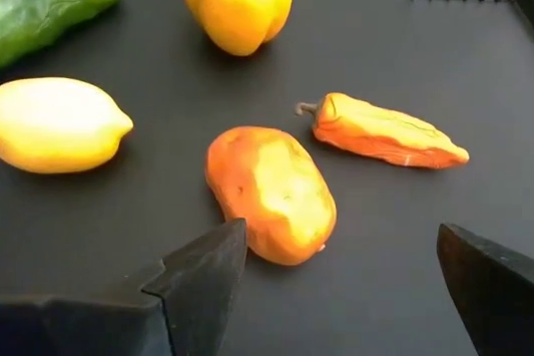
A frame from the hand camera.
**Is it true or false that the green pepper seen at (34, 18) lies on the side of the long orange pepper seen at (372, 130) opposite the right?**
true

**Suppose an object were set at the exact midpoint of the long orange pepper seen at (372, 130) and the green pepper seen at (34, 18). Would it show up left of the long orange pepper seen at (372, 130) in the image?**
yes

